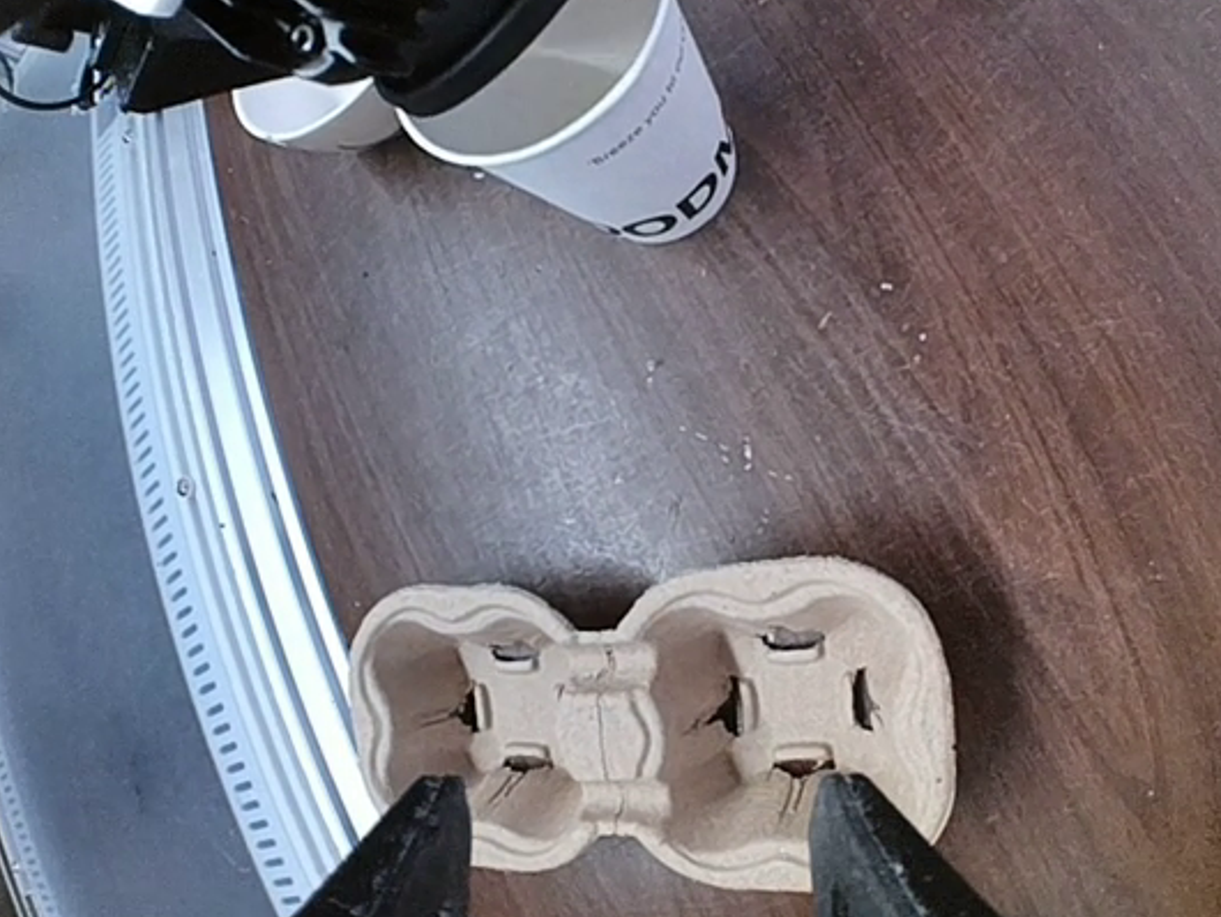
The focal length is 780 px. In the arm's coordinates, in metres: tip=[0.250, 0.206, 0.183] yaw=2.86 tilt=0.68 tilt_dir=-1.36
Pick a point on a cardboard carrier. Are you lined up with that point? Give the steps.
Cardboard carrier: at (650, 708)
Going straight down, the gripper lands at: (824, 644)
Offset right in the image ≈ -0.049 m
Offset up in the image ≈ -0.015 m
Image right, in the arm's axes = (cos(yaw), sin(yaw)) = (cos(2.86), sin(2.86)) = (-0.961, 0.278)
Image up, in the arm's axes = (-sin(yaw), cos(yaw)) = (-0.278, -0.961)
Move = offset right · image right + offset up · image up = -0.049 · (-0.961, 0.278) + (-0.015) · (-0.278, -0.961) = (0.051, 0.001) m
Goal = tip + move = (0.250, 0.206) + (0.051, 0.001) = (0.301, 0.207) m
Distance to move = √(0.051² + 0.001²) = 0.051 m
Lined up (within 0.02 m)? 0.051 ≥ 0.02, so no
